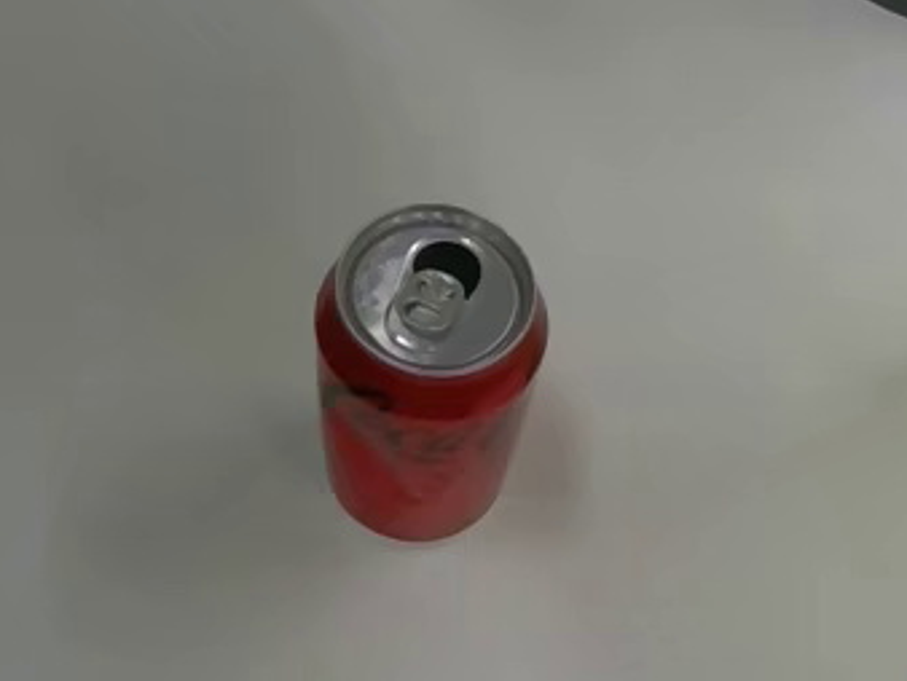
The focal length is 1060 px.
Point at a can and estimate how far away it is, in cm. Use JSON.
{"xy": [428, 349], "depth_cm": 27.9}
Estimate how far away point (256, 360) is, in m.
0.398
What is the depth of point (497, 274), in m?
0.290
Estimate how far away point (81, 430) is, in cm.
37.3
